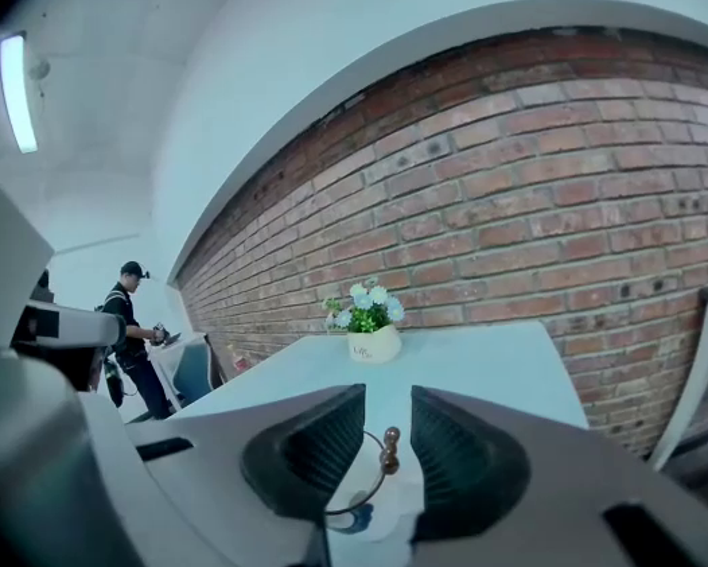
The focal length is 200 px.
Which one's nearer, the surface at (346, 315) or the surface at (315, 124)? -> The surface at (346, 315)
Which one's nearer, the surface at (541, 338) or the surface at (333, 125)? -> The surface at (541, 338)
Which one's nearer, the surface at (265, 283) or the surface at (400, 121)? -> The surface at (400, 121)
